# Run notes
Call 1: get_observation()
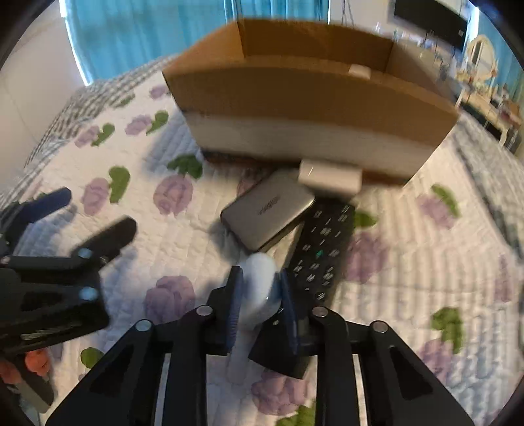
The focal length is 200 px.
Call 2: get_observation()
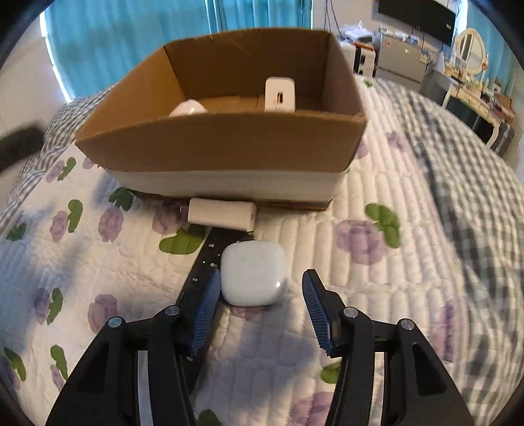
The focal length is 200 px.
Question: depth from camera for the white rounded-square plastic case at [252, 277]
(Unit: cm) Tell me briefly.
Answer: About 12.2 cm.

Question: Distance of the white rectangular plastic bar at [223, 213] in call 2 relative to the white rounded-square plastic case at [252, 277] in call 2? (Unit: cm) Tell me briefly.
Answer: Roughly 5.9 cm.

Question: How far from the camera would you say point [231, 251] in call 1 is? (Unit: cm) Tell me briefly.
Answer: 16.4 cm from the camera.

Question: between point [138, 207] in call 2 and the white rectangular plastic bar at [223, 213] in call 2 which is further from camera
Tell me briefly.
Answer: Point [138, 207] in call 2 lies farther out.

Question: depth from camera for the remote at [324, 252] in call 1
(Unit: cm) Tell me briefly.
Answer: The depth is 14.8 cm.

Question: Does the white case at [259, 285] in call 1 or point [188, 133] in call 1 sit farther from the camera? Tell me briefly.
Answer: That would be point [188, 133] in call 1.

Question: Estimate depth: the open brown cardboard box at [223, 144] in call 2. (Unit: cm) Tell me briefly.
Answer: 10.8 cm from the camera.

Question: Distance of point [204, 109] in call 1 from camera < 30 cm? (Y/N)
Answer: Y

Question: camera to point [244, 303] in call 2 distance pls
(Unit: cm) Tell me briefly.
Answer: 12.1 cm from the camera.

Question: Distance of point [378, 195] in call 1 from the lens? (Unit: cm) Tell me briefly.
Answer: Roughly 16.7 cm.

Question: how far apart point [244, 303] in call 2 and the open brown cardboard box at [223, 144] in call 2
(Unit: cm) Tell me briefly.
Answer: About 9.7 cm.

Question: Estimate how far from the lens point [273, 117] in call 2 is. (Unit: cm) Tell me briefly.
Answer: Point [273, 117] in call 2 sits about 8.8 cm away.

